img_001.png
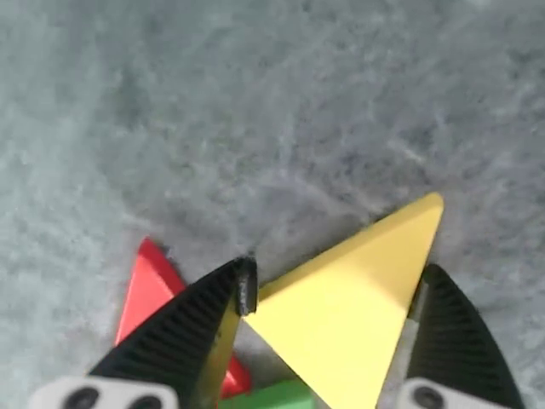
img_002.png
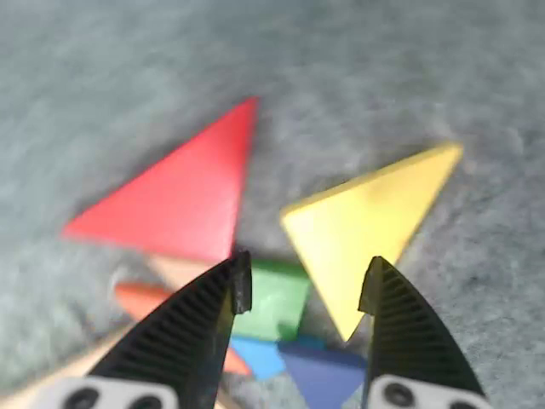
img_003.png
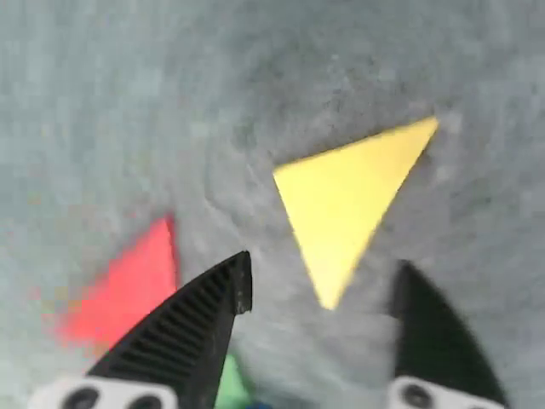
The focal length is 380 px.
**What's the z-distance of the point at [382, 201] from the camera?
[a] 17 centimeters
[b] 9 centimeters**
a

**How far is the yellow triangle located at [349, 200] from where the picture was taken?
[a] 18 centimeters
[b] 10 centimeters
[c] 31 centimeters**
a

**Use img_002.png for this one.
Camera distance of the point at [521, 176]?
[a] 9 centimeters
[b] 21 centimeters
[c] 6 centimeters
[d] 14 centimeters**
d

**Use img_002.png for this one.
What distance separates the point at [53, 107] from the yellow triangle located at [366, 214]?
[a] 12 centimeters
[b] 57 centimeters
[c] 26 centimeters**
a

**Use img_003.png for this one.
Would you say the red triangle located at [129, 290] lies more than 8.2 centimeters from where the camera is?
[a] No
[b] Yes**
b

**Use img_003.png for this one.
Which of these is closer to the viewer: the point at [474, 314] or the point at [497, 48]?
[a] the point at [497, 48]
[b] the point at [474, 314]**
a

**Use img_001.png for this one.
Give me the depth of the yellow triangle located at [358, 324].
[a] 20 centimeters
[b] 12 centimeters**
b

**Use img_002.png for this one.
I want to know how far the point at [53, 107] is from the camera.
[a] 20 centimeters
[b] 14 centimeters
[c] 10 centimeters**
b

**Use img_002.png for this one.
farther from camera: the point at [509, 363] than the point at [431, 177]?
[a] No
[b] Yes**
b

